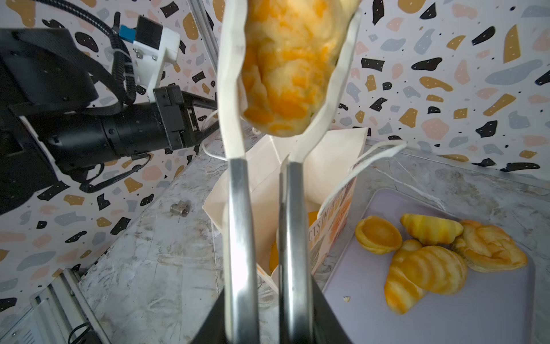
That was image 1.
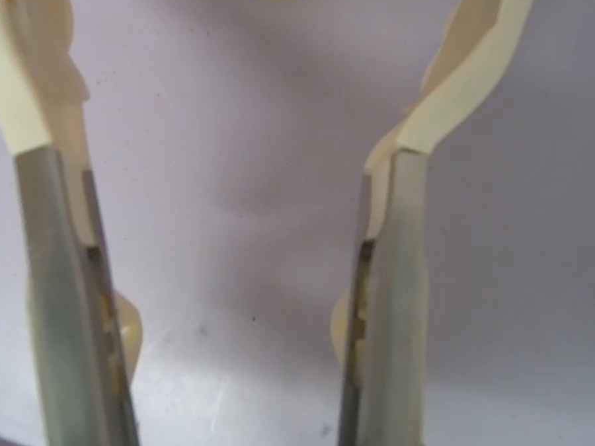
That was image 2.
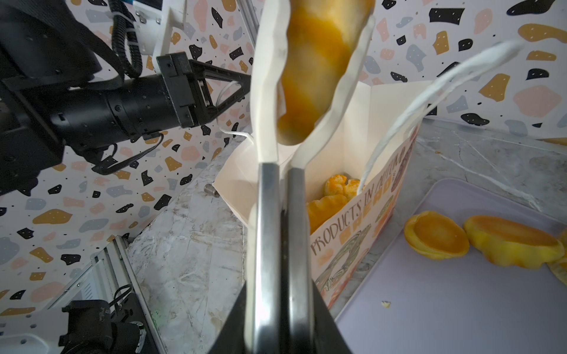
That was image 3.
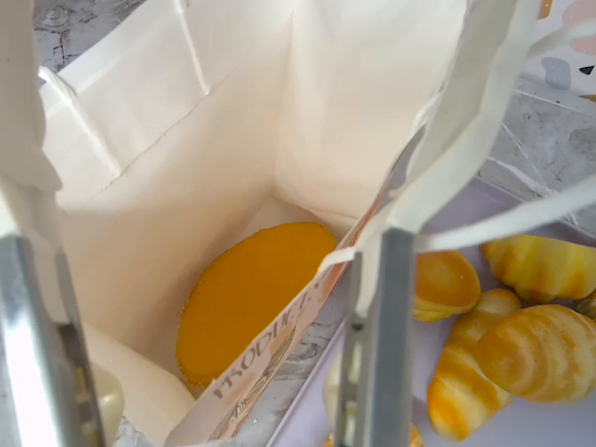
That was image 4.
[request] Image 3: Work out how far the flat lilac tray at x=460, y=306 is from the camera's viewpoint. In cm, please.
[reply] Estimated at 28.5cm.
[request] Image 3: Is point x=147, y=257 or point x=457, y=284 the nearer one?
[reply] It looks like point x=457, y=284 is nearer.
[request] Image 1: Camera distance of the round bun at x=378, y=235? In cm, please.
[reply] The camera is 37.0cm from the round bun at x=378, y=235.
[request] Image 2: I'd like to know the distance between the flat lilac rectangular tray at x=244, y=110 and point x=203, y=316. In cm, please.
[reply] About 5.9cm.
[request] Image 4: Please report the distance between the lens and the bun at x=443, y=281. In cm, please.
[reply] 36.1cm from the camera.
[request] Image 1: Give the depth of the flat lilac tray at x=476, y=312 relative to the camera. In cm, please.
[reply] Close to 31.7cm.
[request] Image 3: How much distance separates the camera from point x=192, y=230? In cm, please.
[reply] Its depth is about 52.7cm.
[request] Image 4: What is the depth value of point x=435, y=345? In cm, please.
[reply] Somewhere near 38.3cm.
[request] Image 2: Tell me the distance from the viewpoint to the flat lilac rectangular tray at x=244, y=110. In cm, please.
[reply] About 12.6cm.
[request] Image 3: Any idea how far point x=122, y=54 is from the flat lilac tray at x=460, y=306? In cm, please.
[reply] Around 51.2cm, point to point.
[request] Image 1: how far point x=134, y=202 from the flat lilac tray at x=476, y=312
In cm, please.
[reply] About 85.5cm, straight-line.
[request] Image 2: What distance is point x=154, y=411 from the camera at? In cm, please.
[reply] Maybe 13.8cm.
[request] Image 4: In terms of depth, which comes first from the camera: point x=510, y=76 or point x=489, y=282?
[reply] Point x=510, y=76, by the look of it.
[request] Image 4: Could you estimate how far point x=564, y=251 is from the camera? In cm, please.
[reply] It's roughly 35.7cm from the lens.
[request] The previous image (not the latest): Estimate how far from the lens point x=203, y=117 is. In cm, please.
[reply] Its depth is about 23.4cm.
